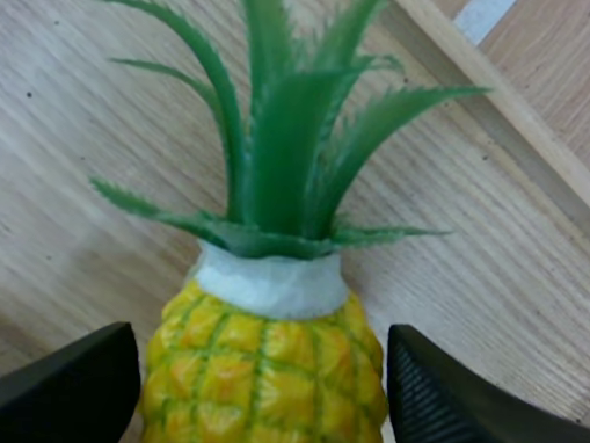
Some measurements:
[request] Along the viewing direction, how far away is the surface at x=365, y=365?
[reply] Roughly 9.6 cm
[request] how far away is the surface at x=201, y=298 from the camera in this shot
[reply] Roughly 9.5 cm
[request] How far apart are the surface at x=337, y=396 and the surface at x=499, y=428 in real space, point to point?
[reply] Roughly 3.4 cm
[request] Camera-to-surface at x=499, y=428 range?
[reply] Roughly 6.3 cm
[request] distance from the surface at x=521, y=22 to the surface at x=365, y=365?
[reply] Roughly 13.0 cm
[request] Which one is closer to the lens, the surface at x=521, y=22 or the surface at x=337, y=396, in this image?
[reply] The surface at x=337, y=396
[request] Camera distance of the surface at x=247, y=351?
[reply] Roughly 8.7 cm
